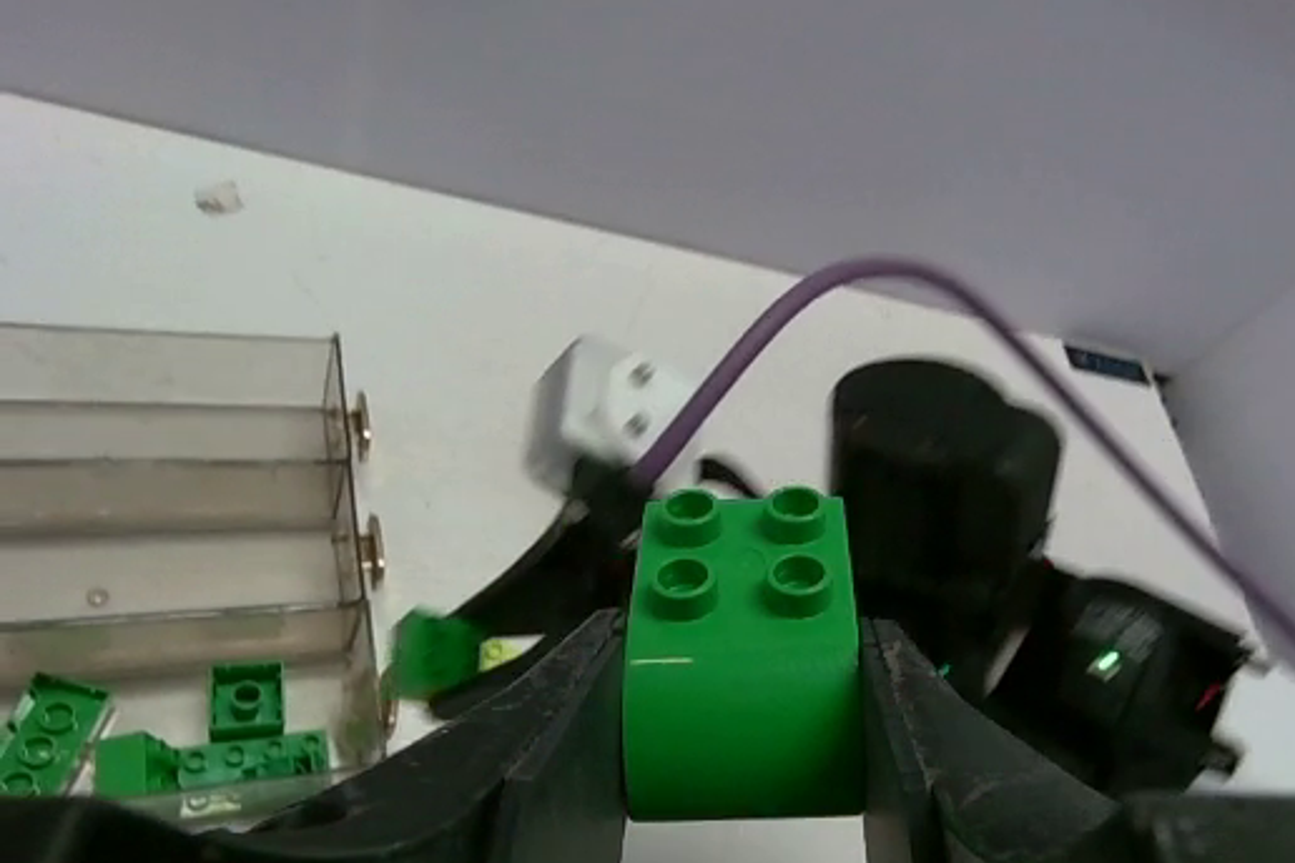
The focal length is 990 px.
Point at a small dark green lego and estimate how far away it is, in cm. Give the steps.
Pixel: (247, 688)
Edge pixels: (247, 663), (247, 738)
Span in pixels = 738 - 663 = 75 px
True span ≈ 3.7 cm
Depth = focal length × true span / span in pixels = 990 × 3.7 / 75 = 48.8 cm
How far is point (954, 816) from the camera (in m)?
0.074
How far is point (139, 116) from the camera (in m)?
0.616
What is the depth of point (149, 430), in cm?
52.3
